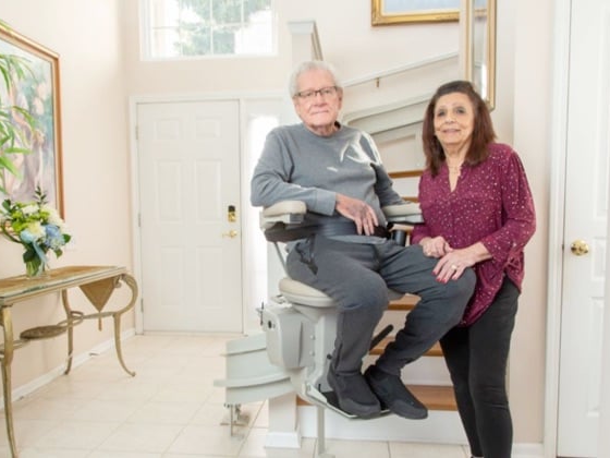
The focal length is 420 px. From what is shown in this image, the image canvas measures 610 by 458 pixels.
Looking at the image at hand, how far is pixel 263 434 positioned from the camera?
7.16 feet

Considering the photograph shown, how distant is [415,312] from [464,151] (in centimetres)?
56

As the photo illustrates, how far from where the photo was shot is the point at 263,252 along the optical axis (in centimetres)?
387

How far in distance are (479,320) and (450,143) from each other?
0.57 meters

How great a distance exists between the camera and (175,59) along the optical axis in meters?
3.84

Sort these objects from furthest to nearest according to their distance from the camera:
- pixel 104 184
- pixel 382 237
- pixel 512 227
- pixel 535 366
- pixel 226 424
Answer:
1. pixel 104 184
2. pixel 226 424
3. pixel 535 366
4. pixel 382 237
5. pixel 512 227

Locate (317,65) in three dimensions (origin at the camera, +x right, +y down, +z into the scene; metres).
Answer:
(0.04, -0.57, 1.46)

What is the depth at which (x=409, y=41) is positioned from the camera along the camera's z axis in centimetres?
304

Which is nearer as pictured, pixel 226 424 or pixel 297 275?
pixel 297 275

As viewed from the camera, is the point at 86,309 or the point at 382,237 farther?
the point at 86,309

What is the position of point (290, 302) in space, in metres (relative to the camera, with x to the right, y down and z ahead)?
(-0.05, 0.24, 1.37)

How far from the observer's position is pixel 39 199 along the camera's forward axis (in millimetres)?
2787

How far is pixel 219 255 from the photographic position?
153 inches

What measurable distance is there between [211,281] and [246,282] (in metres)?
0.33

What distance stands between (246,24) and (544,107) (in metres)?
2.93

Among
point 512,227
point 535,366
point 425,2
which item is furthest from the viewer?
point 425,2

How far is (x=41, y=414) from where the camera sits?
245cm

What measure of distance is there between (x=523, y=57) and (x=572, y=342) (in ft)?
4.04

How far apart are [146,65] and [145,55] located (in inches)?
4.3

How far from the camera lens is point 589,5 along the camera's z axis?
1.66 metres

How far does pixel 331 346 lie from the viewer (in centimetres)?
130

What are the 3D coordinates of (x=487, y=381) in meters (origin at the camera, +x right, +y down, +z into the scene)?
(0.56, 0.46, 1.26)

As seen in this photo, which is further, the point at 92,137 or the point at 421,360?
the point at 92,137
